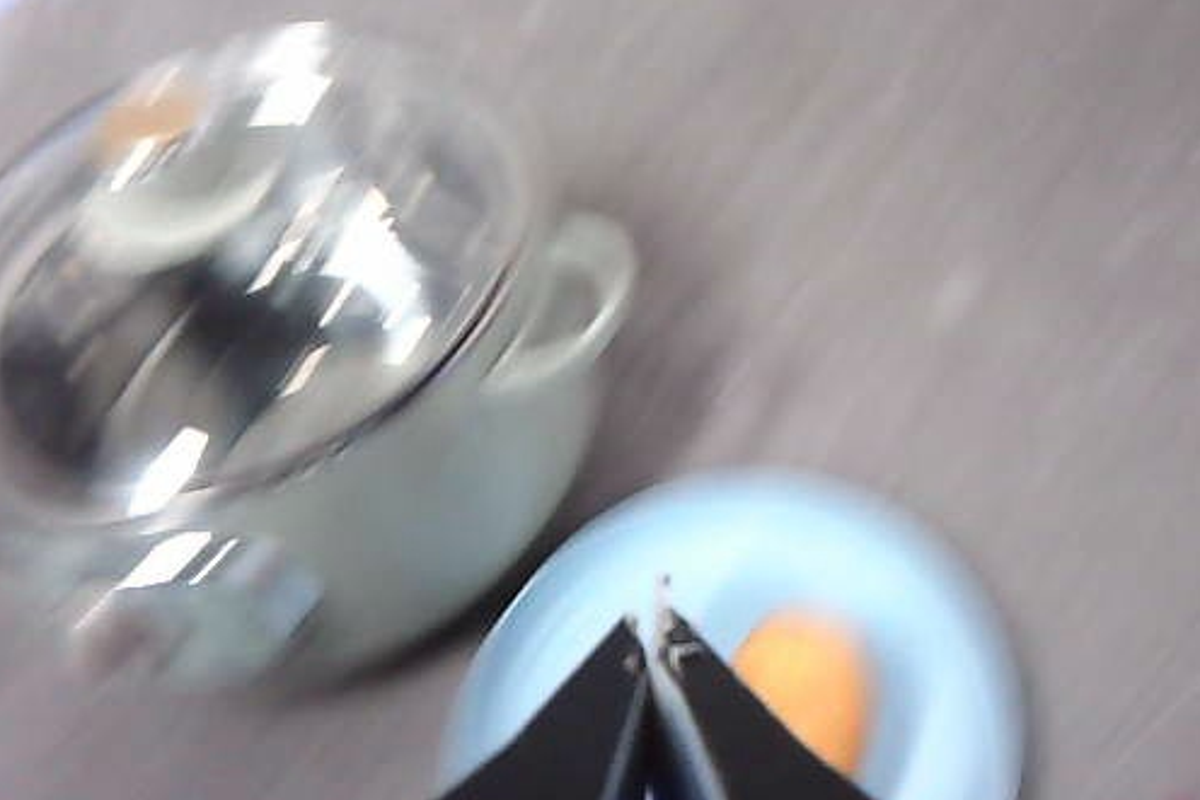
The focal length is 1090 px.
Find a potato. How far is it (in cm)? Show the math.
Position in the image: (809, 685)
Edge pixels: (765, 621), (867, 728)
Span in pixels = sqrt((867 - 765)^2 + (728 - 621)^2) = 148 px
Physical span: about 4.8 cm
Distance from the camera = focal length * physical span / span in pixels = 1090 * 4.8 / 148 = 35.4 cm
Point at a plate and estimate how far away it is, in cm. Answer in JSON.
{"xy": [927, 629], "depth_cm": 41.3}
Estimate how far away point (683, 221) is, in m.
0.585
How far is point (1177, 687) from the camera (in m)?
0.397
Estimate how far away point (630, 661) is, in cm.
11.4
